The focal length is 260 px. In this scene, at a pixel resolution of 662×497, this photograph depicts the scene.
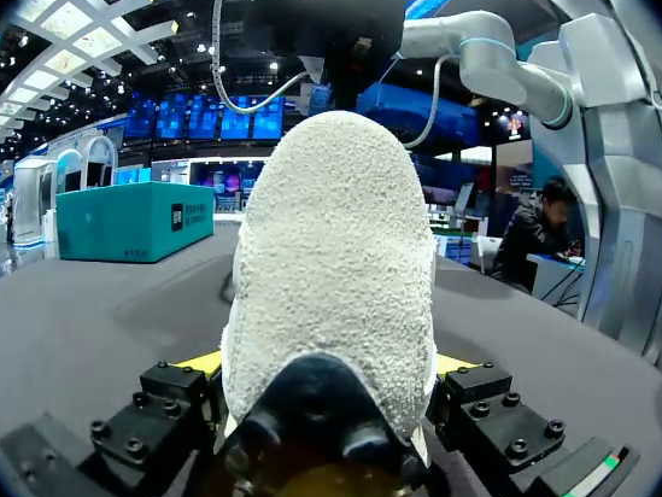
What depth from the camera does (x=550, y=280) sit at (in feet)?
2.62

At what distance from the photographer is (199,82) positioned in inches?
170.06

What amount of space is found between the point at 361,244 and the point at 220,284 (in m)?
0.29

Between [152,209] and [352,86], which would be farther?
[152,209]

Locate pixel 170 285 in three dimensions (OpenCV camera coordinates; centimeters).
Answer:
(-20.6, 4.5, 27.9)

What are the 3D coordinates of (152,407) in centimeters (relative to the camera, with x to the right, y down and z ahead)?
(-5.1, 4.4, 4.8)

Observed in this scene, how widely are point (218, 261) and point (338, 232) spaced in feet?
1.35

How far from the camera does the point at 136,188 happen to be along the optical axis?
33.1 centimetres

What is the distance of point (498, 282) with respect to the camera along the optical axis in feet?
1.24

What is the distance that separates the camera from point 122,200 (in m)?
0.33

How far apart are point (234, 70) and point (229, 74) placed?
0.13 m

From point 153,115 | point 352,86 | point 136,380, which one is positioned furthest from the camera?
point 153,115

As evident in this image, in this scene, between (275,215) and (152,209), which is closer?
(275,215)

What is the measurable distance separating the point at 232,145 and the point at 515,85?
5.56 meters

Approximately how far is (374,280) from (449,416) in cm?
5.4

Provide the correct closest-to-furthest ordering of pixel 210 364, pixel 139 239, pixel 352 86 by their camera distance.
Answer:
pixel 210 364, pixel 352 86, pixel 139 239

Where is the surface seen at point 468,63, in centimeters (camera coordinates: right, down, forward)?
(24.6, -34.3, 32.3)

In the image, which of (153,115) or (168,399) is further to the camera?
(153,115)

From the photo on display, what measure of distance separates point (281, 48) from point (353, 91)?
2.82 inches

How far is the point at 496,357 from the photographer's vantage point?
0.528 feet

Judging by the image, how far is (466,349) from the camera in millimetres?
179

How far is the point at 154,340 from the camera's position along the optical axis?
6.22 inches

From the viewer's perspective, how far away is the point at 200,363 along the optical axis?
3.09 inches
